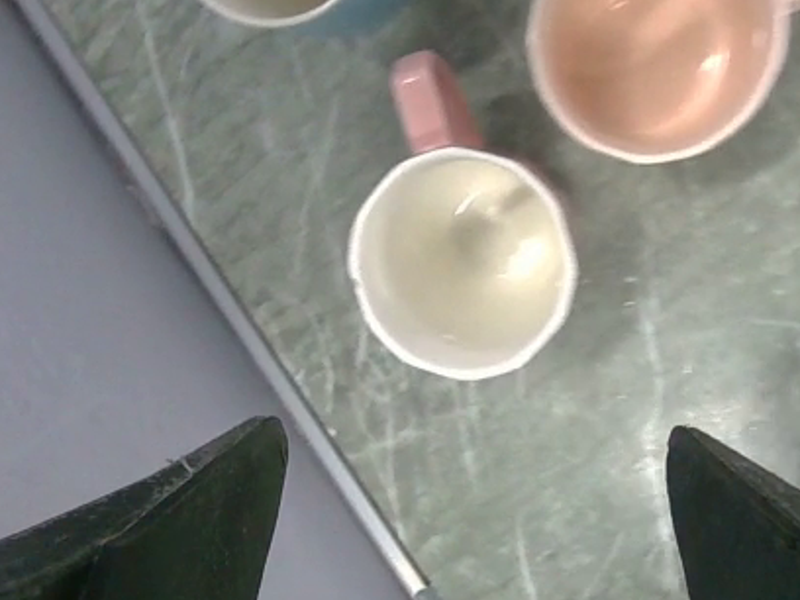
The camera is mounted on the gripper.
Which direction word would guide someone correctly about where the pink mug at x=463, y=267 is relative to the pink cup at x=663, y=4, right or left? Left
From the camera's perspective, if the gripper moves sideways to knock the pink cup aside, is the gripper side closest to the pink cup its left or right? Right
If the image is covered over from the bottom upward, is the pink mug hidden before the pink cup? Yes
